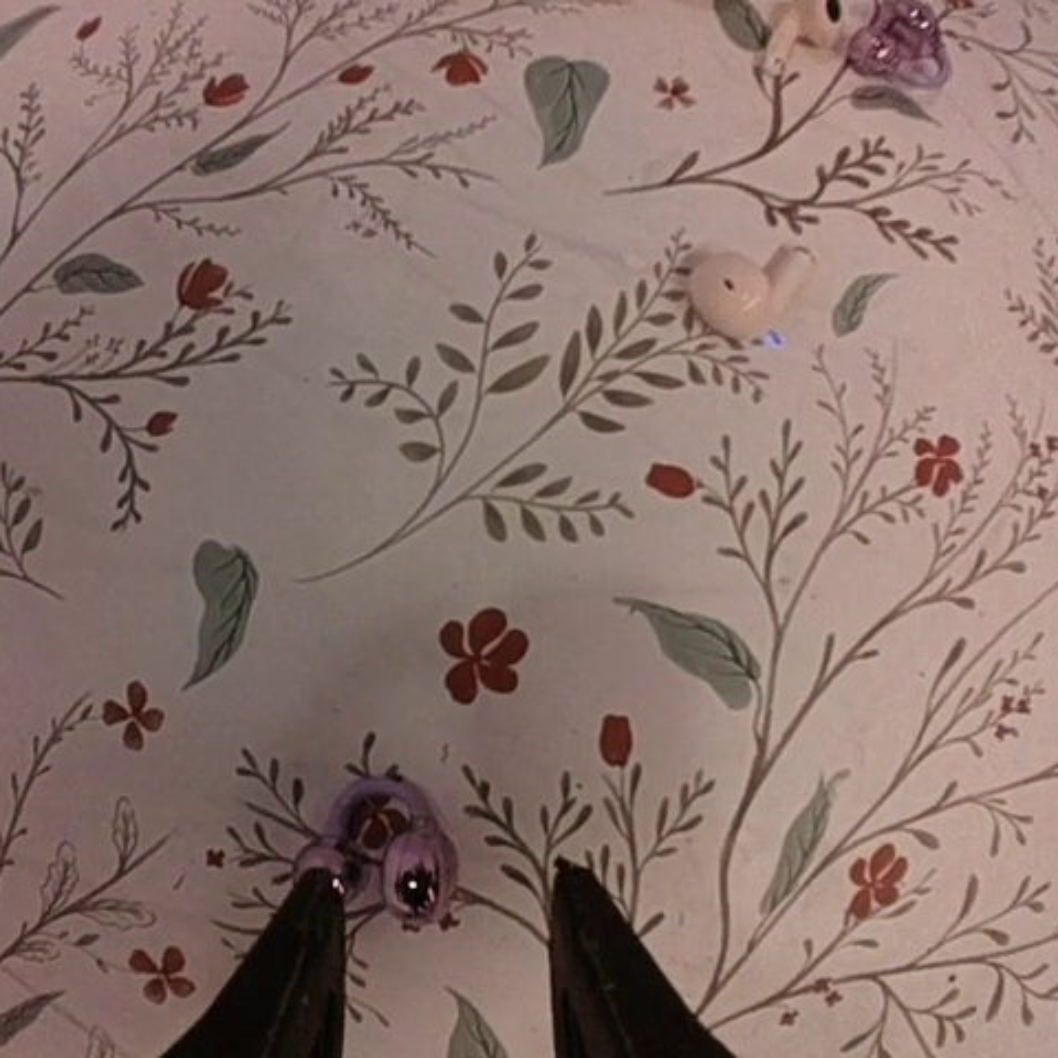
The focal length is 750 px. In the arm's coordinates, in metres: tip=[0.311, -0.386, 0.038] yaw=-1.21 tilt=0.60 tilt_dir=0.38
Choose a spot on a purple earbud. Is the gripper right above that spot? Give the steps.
Purple earbud: pixel (386, 847)
Going straight down, the gripper lands at: (451, 832)
Gap right in the image ≈ -0.012 m
Gap up in the image ≈ -0.003 m
Image right, in the arm's axes = (cos(yaw), sin(yaw)) = (cos(-1.21), sin(-1.21)) = (0.353, -0.936)
Image up, in the arm's axes = (-sin(yaw), cos(yaw)) = (0.936, 0.353)
Move = gap right × image right + gap up × image up = -0.012 × (0.353, -0.936) + (-0.003) × (0.936, 0.353) = (-0.007, 0.010) m
New position = tip + move = (0.311, -0.386) + (-0.007, 0.010) = (0.304, -0.376) m
Distance to move = √((-0.007)² + 0.010²) = 0.012 m
Lined up (within 0.02 m)? 0.012 < 0.02, so yes
